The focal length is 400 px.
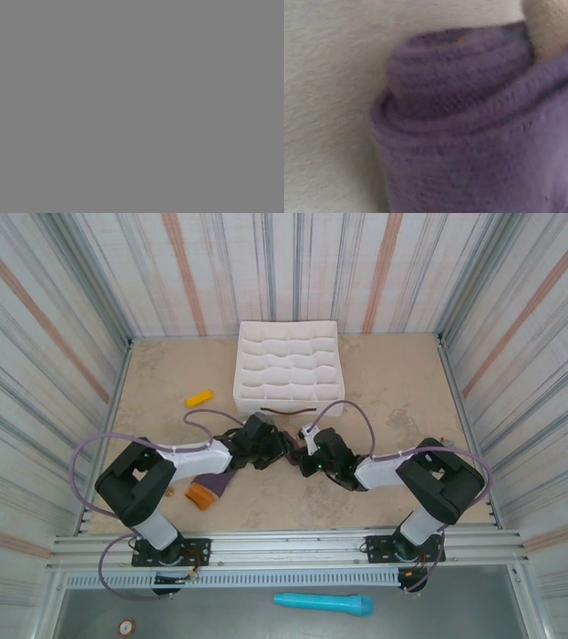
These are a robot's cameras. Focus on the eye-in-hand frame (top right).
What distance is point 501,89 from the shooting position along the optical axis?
8.7 cm

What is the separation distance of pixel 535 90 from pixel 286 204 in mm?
67

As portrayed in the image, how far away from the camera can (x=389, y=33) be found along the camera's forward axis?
0.366 feet

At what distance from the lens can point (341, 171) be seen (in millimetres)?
108

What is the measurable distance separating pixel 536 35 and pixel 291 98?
6.1 cm

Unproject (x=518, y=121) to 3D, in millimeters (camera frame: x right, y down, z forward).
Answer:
(18, 3, 77)

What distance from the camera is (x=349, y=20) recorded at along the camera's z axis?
10.4 centimetres

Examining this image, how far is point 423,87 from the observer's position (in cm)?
9.1

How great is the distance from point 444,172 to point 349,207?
4.3 centimetres

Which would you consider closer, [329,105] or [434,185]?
[434,185]

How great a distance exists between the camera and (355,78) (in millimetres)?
107

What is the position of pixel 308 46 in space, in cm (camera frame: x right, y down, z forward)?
(-2.9, -1.4, 9.9)

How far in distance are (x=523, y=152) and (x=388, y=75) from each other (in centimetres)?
3.9

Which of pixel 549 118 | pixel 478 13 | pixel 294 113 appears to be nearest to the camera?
pixel 549 118

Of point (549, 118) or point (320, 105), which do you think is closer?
point (549, 118)

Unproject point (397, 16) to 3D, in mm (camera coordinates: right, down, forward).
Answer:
(-8, -25, 112)

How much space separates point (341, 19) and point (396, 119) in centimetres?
3.1

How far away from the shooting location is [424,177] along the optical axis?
0.082m

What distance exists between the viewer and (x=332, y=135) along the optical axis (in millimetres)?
105

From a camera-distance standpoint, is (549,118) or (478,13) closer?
(549,118)

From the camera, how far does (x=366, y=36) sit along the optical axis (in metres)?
0.108

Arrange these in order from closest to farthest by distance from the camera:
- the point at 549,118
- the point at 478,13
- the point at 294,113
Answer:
the point at 549,118 → the point at 294,113 → the point at 478,13
